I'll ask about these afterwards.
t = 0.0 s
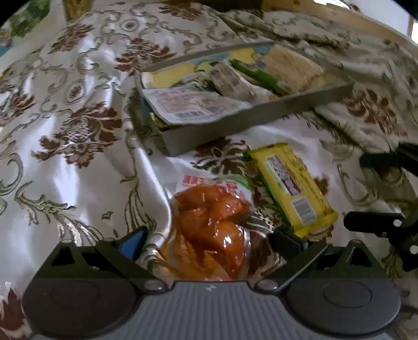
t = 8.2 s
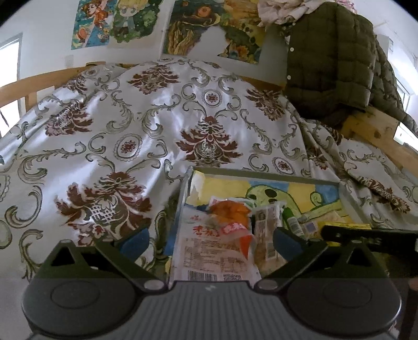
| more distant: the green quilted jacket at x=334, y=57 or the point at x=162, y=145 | green quilted jacket at x=334, y=57 |
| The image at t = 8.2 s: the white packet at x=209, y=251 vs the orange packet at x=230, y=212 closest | white packet |
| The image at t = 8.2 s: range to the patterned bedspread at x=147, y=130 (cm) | 42.8 |
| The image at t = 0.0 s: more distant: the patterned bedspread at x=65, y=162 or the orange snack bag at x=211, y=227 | patterned bedspread |
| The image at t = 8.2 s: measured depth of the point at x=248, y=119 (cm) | 56.0 |
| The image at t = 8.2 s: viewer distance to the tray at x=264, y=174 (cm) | 38.6 |
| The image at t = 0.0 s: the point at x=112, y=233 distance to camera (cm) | 14.5 |
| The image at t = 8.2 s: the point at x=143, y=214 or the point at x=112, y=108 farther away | point at x=112, y=108 |
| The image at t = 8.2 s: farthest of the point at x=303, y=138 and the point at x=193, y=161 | point at x=303, y=138 |
